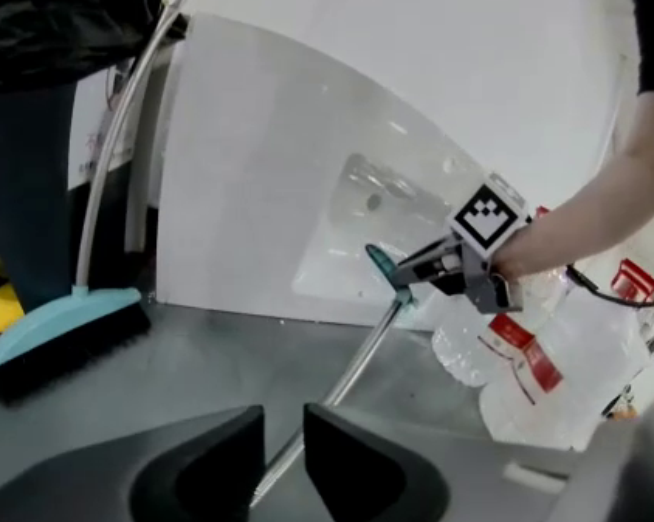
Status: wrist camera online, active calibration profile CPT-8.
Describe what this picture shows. A light blue broom with black bristles stands at the left of a grey floor, while a person's arm with a marker-tagged gripper device reaches towards a metal pole with a teal end, near a white panel and clear plastic bottles with red labels.
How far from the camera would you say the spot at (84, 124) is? 15.5 cm
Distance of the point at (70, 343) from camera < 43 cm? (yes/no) yes
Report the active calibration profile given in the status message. The active calibration profile is CPT-8.
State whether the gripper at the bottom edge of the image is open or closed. The gripper is open, with a gap between its two black fingers.
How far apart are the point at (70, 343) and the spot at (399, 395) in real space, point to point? 65.2 cm
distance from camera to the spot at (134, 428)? 19.6 cm
